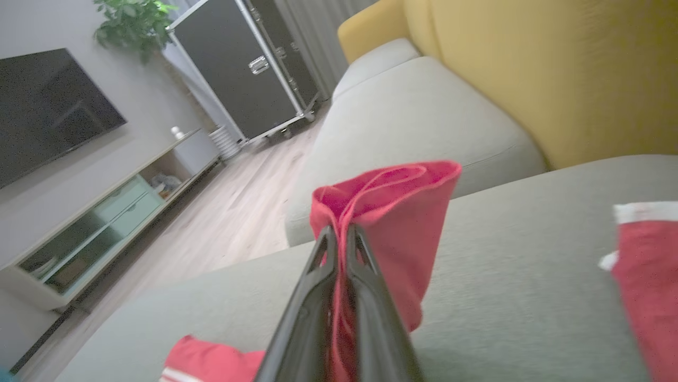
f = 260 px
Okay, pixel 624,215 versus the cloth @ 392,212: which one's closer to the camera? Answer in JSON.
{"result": "cloth @ 392,212"}
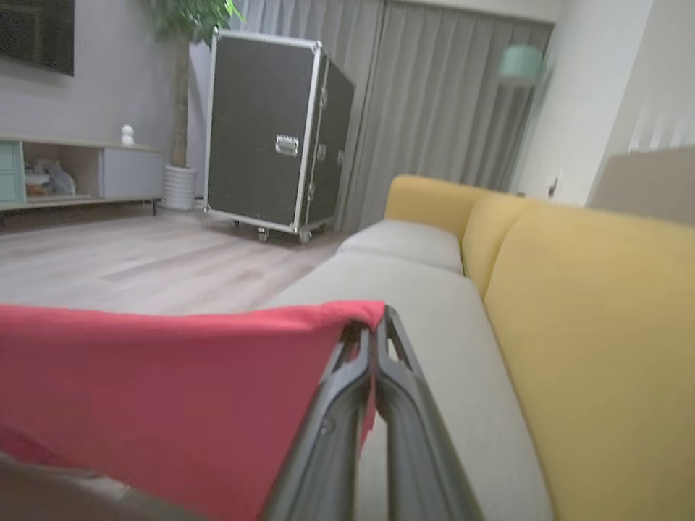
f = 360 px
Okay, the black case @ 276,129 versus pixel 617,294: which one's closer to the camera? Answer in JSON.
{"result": "pixel 617,294"}
